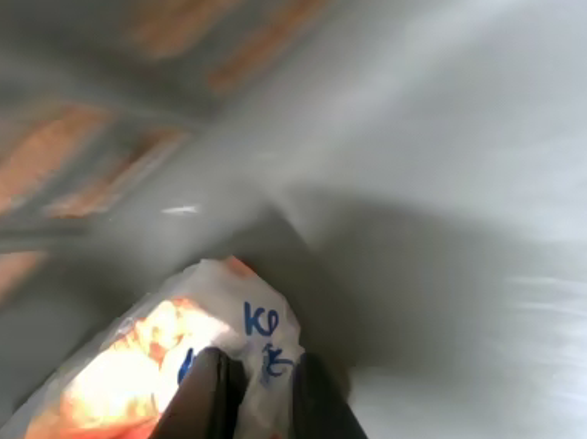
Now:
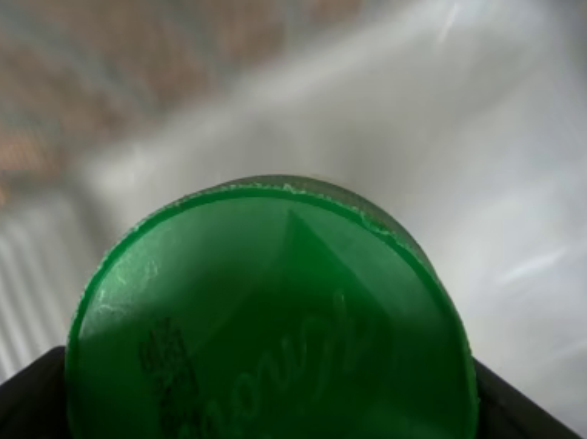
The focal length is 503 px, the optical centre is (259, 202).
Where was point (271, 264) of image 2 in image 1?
moved
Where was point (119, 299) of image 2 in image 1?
moved
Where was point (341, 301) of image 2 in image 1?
moved
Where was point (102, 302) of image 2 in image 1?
moved
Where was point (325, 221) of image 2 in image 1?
moved
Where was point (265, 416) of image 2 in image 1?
moved
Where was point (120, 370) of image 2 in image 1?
moved
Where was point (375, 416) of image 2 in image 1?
moved
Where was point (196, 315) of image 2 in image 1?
moved
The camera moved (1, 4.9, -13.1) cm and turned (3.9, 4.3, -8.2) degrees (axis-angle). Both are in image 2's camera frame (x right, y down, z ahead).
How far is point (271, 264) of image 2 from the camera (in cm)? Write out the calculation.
Match in image 1: it moved, so can't triangulate
Depth ~ 8.0 cm
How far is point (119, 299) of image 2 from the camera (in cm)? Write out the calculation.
Match in image 1: it moved, so can't triangulate
Depth ~ 8.3 cm
